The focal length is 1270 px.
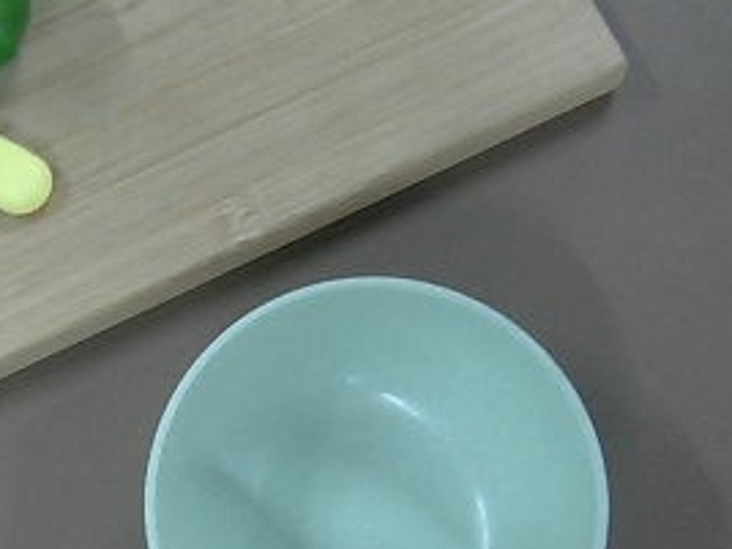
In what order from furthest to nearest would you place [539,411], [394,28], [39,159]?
[394,28], [39,159], [539,411]

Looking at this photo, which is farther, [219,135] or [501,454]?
[219,135]

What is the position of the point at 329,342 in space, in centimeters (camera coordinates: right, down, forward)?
(-1.2, 2.2, 41.5)

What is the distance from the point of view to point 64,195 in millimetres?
442

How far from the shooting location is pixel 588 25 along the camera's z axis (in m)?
0.47

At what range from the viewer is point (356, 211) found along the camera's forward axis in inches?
18.16

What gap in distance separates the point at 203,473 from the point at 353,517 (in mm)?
56

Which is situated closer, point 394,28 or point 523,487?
point 523,487

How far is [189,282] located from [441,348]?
92 millimetres

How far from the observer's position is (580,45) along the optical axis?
0.47 metres

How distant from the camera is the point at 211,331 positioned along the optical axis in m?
0.45

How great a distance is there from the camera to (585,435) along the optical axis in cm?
38.2

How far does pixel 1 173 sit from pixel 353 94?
0.13m

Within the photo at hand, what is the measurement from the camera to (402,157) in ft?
1.48

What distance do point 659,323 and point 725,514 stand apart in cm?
6.8

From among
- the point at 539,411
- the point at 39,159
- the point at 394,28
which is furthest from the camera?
the point at 394,28

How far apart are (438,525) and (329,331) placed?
0.251ft

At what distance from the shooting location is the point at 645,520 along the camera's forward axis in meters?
0.43

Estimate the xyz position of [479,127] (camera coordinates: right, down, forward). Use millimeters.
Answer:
(38, -50, 457)

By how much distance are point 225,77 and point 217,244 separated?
6.2 centimetres

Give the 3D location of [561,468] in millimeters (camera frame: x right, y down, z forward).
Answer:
(59, 59, 393)

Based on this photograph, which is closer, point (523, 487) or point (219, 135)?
point (523, 487)

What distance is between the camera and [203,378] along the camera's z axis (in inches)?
15.34
